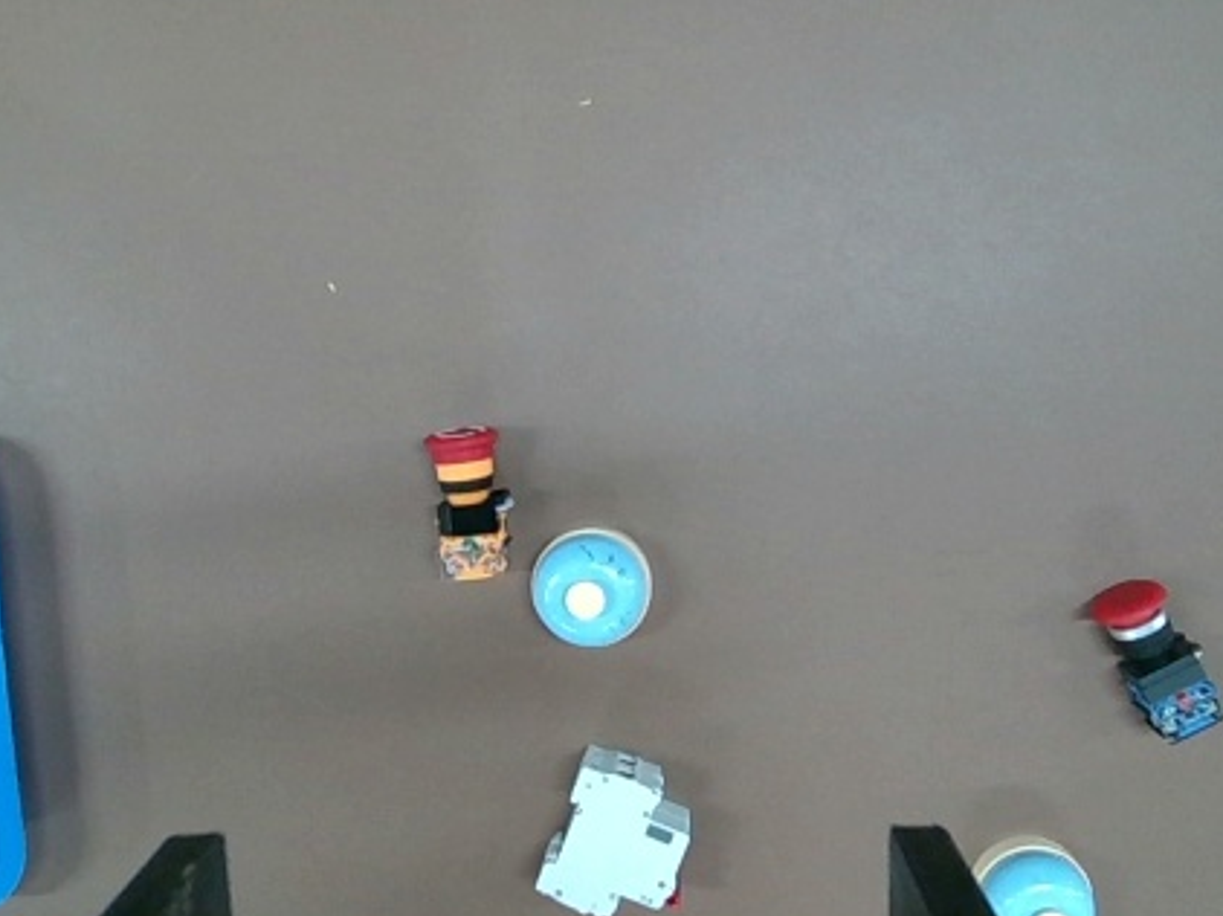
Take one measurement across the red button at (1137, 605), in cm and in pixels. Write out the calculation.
Actual size ≈ 3.5 cm
Edges: (1091, 605), (1163, 605)
Apparent size = 1163 − 1091 = 72 px
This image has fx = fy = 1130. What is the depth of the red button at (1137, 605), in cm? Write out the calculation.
Distance = focal length × actual size ÷ apparent size = 1130 × 3.5 ÷ 72 = 54.9 cm
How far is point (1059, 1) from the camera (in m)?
0.571
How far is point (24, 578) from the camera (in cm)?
62.8
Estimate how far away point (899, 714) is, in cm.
60.9
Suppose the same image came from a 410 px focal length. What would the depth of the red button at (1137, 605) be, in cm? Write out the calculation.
Distance = focal length × actual size ÷ apparent size = 410 × 3.5 ÷ 72 = 19.9 cm
